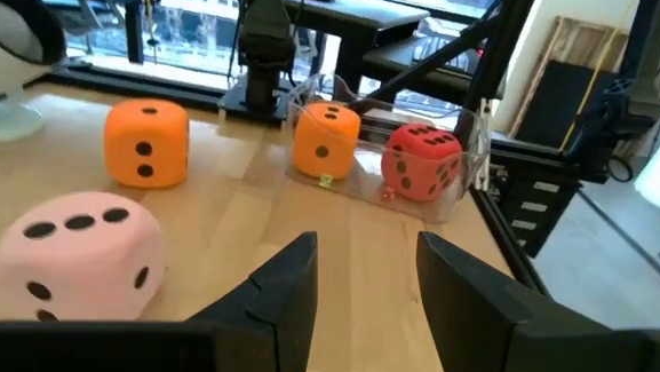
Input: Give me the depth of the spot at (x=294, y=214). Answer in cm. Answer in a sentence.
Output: The z-distance from the camera to the spot at (x=294, y=214) is 44.1 cm.
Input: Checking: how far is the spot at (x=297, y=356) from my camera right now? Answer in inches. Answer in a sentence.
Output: From the lens, the spot at (x=297, y=356) is about 3.1 in away.
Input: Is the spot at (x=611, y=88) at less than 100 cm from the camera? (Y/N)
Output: Y
